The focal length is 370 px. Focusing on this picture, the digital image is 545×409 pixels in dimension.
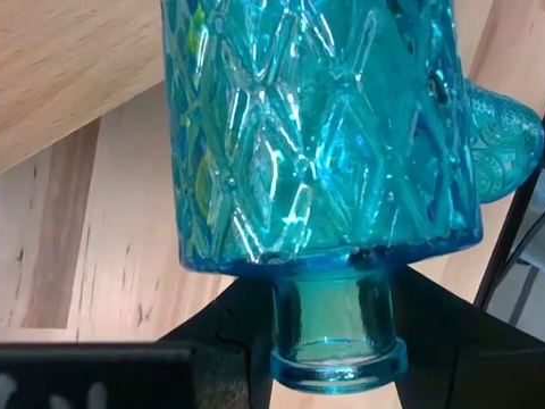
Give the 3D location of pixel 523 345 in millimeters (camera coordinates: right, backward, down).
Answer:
(40, -55, 22)

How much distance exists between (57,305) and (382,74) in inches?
8.24

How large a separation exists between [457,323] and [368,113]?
41mm

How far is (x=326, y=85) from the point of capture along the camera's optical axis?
0.065m

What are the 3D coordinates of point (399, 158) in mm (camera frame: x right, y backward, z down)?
(23, -67, -9)

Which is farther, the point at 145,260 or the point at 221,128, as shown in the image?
the point at 145,260

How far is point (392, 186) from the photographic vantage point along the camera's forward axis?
0.066 metres

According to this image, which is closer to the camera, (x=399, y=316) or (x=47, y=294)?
(x=399, y=316)

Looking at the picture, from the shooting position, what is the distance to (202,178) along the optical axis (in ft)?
0.236

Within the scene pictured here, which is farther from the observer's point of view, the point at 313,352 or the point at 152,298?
the point at 152,298

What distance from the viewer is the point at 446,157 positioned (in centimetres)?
7.1

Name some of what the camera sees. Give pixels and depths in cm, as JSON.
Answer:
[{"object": "diamond-cut teal vase", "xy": [320, 125], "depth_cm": 6.5}]

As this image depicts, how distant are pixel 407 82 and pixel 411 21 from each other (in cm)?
1.3

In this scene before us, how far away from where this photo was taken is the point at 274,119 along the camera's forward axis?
65mm

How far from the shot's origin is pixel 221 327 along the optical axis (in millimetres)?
64

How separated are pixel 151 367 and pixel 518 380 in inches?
1.80

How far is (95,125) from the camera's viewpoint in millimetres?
188

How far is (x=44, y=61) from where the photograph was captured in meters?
0.137
